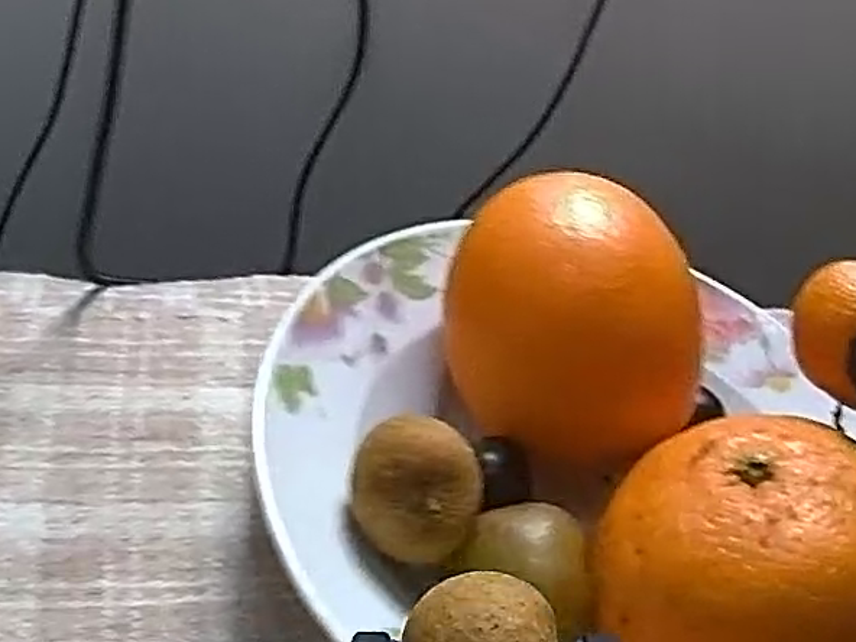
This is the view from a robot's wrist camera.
Give me the range from the camera to the big round orange near [758, 551].
About 15.6 cm.
Ignore everything else; how wide is the kiwi near [412, 472]?
About 2.6 cm.
Could you tell me whether the tall orange near [573, 336] would fit into a gap 9.7 cm wide? Reply YES or NO.
YES.
Which is more close to camera, the flowered plate near [356, 349] or the kiwi near [412, 472]?
The kiwi.
Estimate the distance between the camera and the tall orange near [573, 336].
About 19.2 cm.
